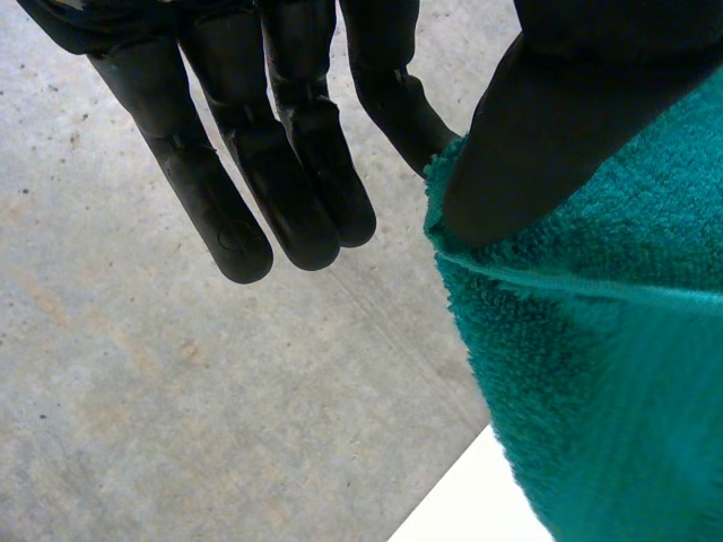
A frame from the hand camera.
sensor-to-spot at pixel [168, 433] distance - 62.5 cm
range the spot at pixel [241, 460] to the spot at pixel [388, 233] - 42.0 cm
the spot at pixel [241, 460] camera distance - 64.0 cm
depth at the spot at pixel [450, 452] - 70.8 cm
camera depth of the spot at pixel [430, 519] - 61.9 cm
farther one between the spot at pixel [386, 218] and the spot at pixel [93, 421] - The spot at pixel [386, 218]
